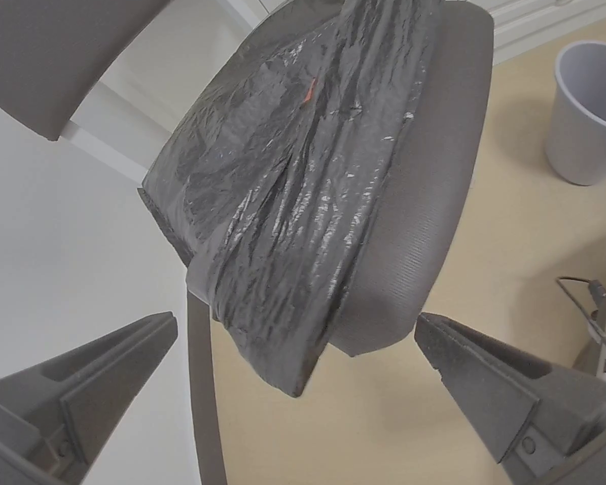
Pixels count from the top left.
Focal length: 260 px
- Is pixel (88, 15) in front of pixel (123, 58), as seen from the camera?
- yes
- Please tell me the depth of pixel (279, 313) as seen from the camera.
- 5.6 inches
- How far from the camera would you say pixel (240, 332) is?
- 5.9 inches
